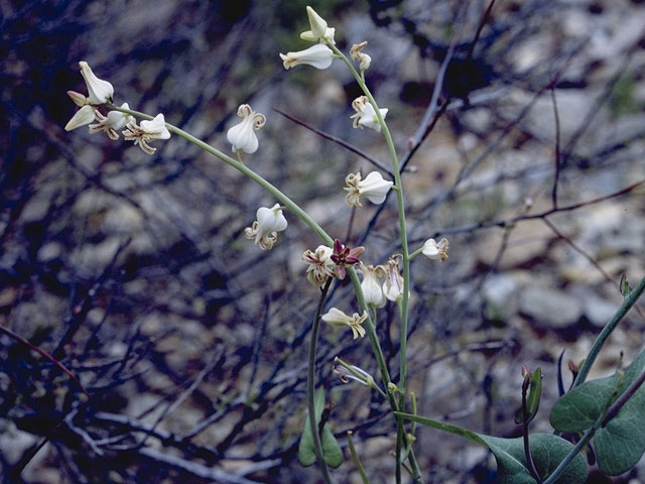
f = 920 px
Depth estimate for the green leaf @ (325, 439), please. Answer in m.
0.273 m
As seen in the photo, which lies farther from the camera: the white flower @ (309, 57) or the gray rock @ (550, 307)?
the gray rock
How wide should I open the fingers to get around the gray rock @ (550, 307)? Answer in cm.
2.8 cm
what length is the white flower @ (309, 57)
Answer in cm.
1.4 cm
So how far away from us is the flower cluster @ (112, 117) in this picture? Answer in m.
0.239 m
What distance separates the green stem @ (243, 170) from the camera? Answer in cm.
23.9 cm
